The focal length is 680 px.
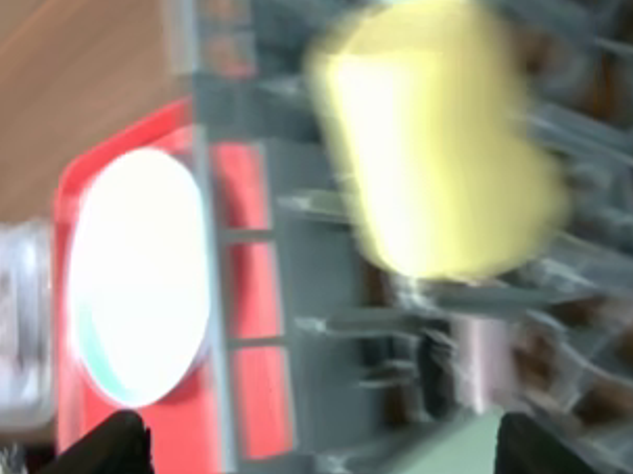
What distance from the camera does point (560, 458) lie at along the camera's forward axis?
0.078 meters

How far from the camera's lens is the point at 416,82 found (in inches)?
8.26

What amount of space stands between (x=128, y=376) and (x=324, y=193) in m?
0.238

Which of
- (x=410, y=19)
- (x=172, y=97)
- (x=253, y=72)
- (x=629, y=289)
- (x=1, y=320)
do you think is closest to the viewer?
(x=410, y=19)

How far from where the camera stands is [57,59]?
66.5 cm

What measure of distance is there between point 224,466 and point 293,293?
8.7 cm

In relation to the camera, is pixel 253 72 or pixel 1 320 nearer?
pixel 253 72

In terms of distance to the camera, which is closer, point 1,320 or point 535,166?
point 535,166

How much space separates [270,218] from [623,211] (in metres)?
0.163

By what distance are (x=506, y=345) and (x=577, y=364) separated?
1.14 inches

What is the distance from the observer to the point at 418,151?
0.222 metres

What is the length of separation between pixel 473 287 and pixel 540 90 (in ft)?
0.306

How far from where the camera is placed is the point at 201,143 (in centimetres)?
32.6

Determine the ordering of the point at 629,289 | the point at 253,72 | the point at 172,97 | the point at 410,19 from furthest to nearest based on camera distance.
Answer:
the point at 172,97 → the point at 253,72 → the point at 629,289 → the point at 410,19

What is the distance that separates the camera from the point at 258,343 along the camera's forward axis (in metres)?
0.325

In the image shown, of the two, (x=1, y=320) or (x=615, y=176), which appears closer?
(x=615, y=176)

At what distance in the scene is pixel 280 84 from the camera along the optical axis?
1.226 feet

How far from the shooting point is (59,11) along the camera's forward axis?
26.34 inches

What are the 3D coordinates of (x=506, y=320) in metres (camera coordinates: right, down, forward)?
(0.081, 0.035, 0.290)

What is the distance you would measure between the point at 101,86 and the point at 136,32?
0.217 feet

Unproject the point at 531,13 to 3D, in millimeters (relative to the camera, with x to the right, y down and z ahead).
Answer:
(88, -91, 269)

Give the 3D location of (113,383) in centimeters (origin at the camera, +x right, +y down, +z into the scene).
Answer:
(-15.1, 10.8, 51.4)

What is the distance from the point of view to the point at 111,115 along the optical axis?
1.908ft
